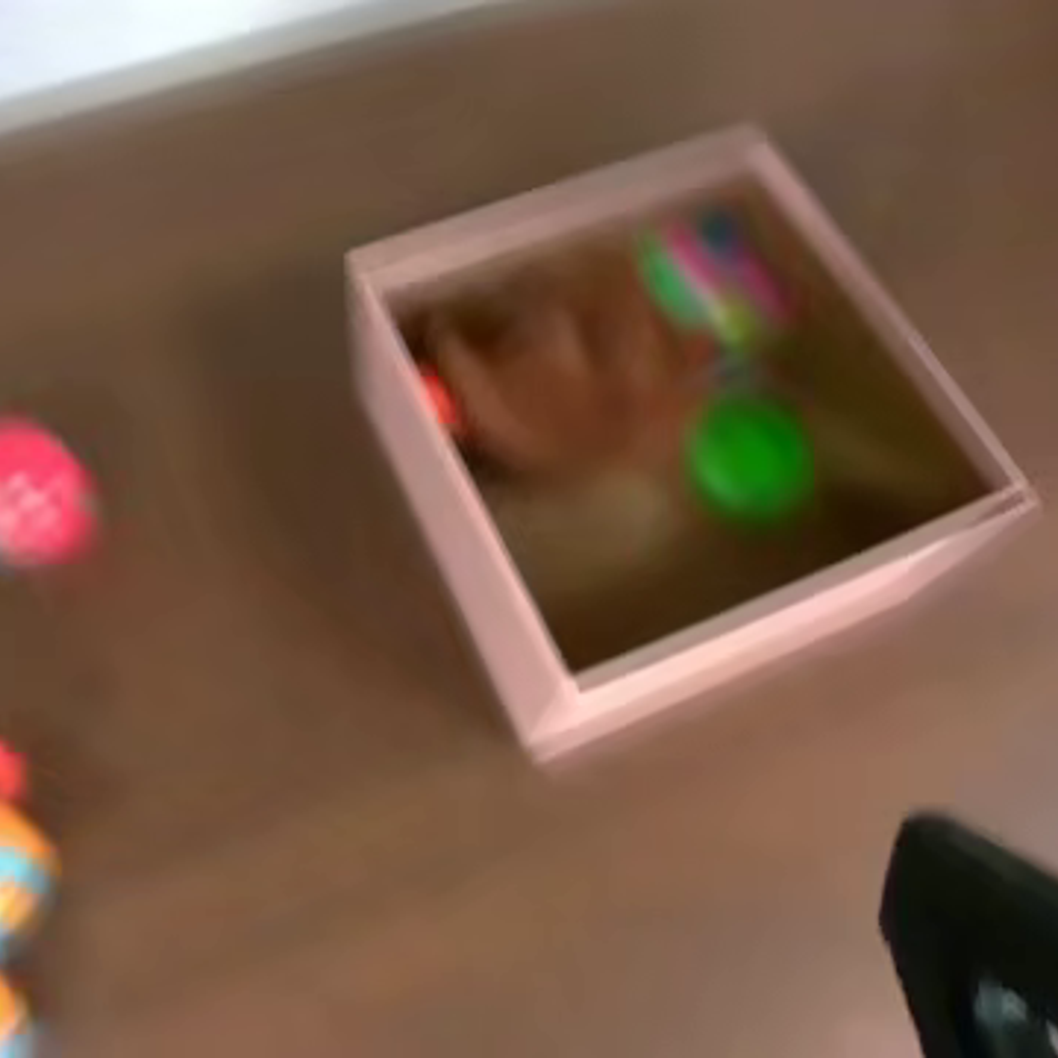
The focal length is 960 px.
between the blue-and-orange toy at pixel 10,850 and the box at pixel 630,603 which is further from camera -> The box.
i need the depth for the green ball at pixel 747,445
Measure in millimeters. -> About 439 millimeters.
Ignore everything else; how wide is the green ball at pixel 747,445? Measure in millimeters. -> About 54 millimeters.
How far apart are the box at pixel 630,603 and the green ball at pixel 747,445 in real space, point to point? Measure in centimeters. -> About 9.3 centimeters.
